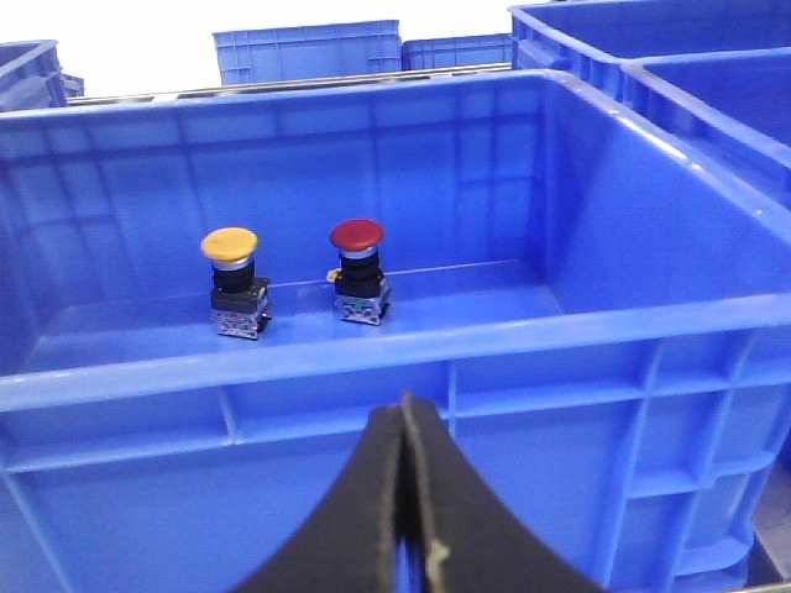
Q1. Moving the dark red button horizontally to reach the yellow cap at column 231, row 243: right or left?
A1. left

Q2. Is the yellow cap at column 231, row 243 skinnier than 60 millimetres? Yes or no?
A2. yes

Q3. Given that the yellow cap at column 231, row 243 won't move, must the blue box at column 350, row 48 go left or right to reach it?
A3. left

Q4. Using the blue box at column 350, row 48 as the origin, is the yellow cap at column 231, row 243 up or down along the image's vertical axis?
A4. down

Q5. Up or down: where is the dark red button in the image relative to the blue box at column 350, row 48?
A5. down

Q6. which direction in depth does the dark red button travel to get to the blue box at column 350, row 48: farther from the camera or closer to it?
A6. farther

